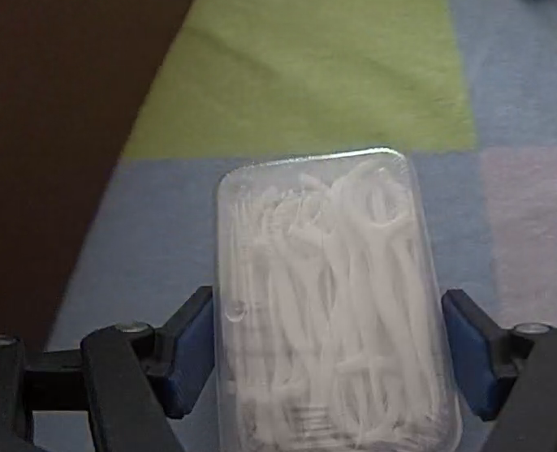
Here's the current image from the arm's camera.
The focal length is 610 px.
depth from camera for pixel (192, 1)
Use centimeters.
about 23.4 cm

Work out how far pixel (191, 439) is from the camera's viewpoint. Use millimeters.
about 158 mm

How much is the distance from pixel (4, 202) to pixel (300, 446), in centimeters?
about 9.8 cm

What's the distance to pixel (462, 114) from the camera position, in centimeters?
about 19.4 cm

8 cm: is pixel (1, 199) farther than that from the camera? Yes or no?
yes

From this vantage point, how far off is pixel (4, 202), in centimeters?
about 15.1 cm

